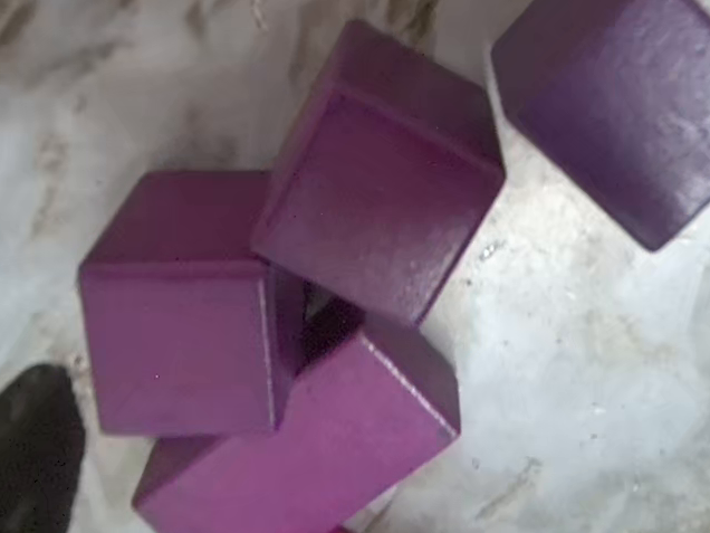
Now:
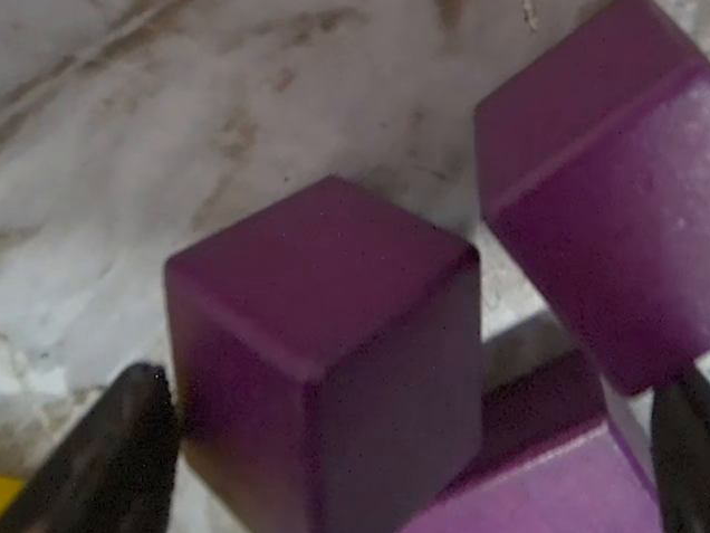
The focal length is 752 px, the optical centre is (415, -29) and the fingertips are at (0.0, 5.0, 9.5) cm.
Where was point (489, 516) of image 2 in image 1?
[297, 422]
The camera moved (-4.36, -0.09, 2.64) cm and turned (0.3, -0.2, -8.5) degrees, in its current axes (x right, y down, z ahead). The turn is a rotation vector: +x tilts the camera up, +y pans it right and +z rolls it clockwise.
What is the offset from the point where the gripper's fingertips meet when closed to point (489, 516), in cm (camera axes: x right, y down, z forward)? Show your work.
Same point in image 1: (297, 422)
Lens distortion: small
Without the rotation = (297, 422) rotated by (-0.3, 0.2, 8.5) degrees = (234, 405)
Disparity in x = 234 − 489 = -255 px
Pixels from centre = 234 − 415 = -181 px
Depth = (focal length × move right − pixels from centre × move ahead) / disparity = (752 × (-4.36) − (-181) × 2.64) / (-255) = (-3278.72 − (-477.84)) / (-255) = -2800.88 / (-255) = 11.0 cm
Right of the camera ≈ 1.1 cm
Down from the camera ≈ 7.4 cm
Offset = (right, down, depth) − fingertips = (1.1, 7.4, 11.0) − (0.0, 5.0, 9.5) = (1.1, 2.4, 1.5) cm
Would the fingertips close on that exact spot? no
